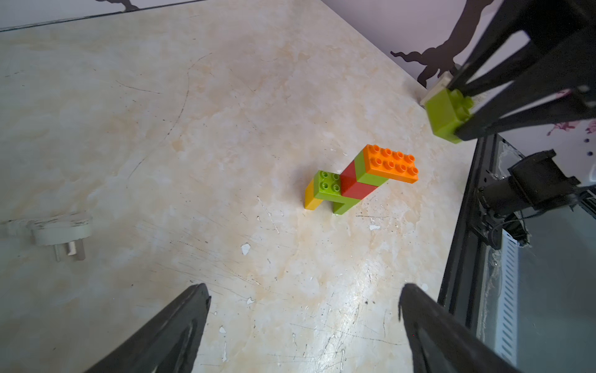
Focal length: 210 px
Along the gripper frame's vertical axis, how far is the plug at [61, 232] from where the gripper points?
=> Down: 3.7 cm
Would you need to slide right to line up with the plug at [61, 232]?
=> No
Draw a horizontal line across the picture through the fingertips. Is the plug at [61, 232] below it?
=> No
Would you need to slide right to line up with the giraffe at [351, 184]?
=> Yes
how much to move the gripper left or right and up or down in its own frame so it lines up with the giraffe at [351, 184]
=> Right: 6.3 cm, then down: 3.3 cm
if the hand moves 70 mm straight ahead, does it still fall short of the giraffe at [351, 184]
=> Yes
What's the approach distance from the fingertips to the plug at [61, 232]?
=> Approx. 8.5 cm
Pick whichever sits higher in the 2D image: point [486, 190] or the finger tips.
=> Point [486, 190]
